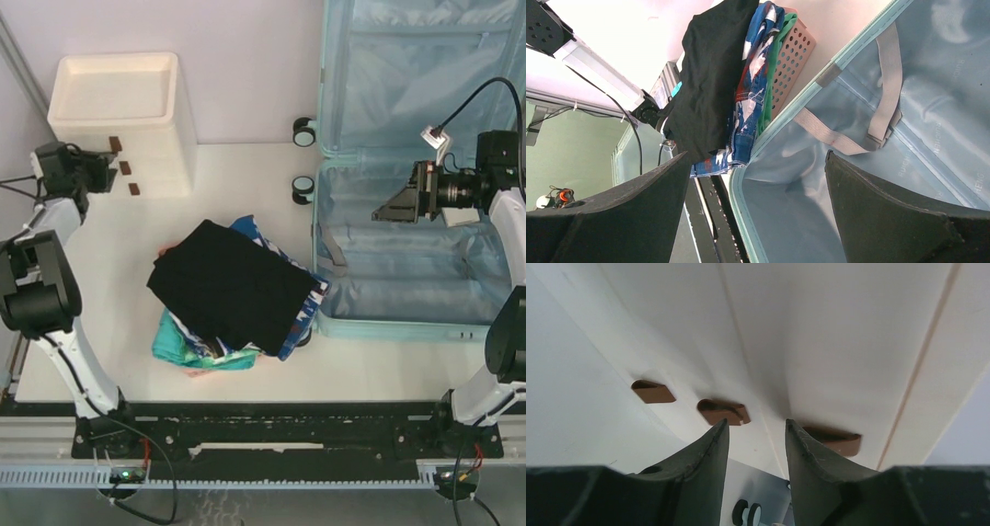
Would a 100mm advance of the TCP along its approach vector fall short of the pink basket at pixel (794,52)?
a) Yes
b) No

a)

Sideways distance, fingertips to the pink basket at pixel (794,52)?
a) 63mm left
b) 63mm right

b)

